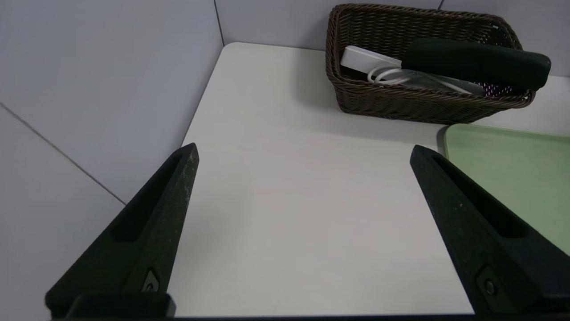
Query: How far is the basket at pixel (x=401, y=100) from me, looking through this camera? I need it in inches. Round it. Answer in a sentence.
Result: Looking through the camera, the basket at pixel (x=401, y=100) is about 17 inches away.
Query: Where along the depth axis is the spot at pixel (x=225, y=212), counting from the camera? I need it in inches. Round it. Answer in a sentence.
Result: The image puts the spot at pixel (x=225, y=212) at a depth of 16 inches.
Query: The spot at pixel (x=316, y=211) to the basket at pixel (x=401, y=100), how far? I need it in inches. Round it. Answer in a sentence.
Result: As the crow flies, the spot at pixel (x=316, y=211) to the basket at pixel (x=401, y=100) is 8 inches.
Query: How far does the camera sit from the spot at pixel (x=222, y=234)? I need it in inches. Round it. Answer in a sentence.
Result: The spot at pixel (x=222, y=234) sits 16 inches from the camera.
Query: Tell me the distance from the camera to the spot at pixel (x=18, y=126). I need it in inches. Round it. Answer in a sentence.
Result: The estimated depth of the spot at pixel (x=18, y=126) from the camera is 9 inches.
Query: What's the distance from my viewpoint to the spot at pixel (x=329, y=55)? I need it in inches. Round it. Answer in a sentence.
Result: Seen from the camera, the spot at pixel (x=329, y=55) lies at a depth of 17 inches.
